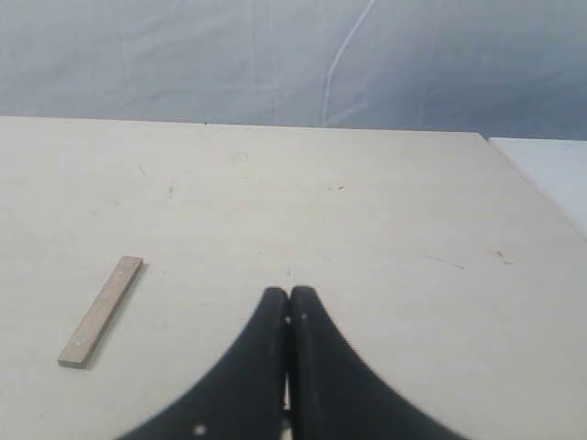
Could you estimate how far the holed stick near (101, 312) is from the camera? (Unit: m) 0.353 m
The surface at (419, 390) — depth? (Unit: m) 0.316 m
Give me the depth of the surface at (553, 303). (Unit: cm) 39.9 cm
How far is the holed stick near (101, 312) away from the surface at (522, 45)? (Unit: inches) 28.7 in
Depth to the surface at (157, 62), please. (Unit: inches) 30.0 in
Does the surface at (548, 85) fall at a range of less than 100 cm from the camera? yes
